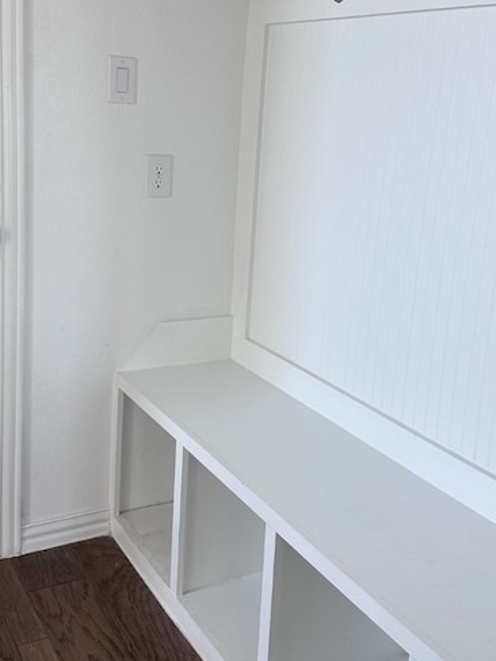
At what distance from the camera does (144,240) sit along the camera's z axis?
233 cm

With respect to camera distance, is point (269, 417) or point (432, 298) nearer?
point (432, 298)

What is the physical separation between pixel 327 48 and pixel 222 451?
3.34 ft

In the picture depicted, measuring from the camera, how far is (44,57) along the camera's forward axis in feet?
6.75

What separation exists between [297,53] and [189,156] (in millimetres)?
424

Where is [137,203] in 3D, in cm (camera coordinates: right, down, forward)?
(-31, -36, 229)

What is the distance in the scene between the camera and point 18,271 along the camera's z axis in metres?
2.17

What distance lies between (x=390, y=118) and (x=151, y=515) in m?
1.37

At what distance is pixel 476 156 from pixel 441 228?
173 millimetres

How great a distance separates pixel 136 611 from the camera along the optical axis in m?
2.18

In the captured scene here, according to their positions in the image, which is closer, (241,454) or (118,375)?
(241,454)

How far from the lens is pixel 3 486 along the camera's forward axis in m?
2.31

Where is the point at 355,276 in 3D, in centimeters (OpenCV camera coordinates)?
(26, -13, 202)

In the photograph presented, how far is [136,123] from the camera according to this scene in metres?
2.22

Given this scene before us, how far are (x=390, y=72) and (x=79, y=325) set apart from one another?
1086 millimetres

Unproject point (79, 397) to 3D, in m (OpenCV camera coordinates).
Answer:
(-0.48, 0.19, 2.37)

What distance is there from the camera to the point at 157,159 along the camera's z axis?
2.28 meters

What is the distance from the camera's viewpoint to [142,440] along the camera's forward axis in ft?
8.10

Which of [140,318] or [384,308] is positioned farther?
[140,318]

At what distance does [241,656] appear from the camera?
1946mm

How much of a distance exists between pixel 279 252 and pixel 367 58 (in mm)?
608
